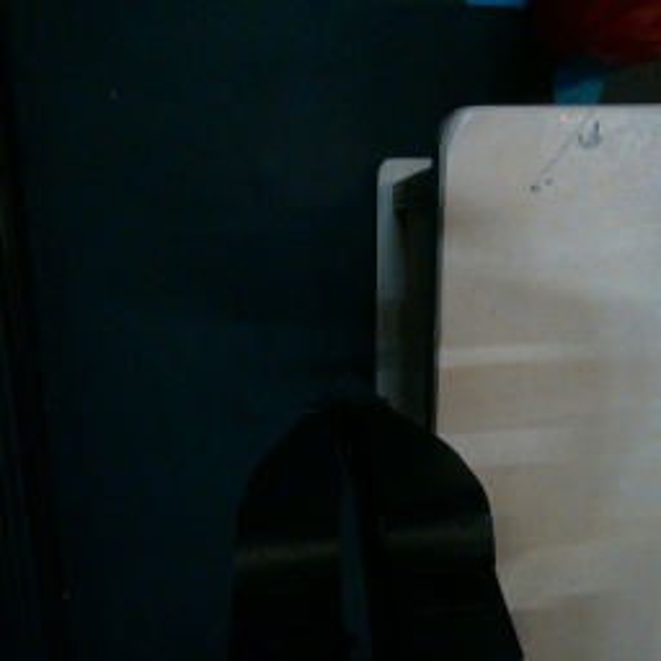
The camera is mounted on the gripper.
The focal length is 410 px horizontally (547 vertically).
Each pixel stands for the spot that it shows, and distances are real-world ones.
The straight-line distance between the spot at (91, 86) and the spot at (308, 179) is 0.108 m.
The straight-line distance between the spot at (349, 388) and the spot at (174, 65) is 0.148 m.
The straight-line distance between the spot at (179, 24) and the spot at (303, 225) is 0.090 m.
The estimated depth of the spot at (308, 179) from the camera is 0.203 m.
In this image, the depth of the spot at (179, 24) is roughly 0.187 m.
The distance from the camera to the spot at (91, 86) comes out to 0.190 m.
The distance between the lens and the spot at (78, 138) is 0.193 m.
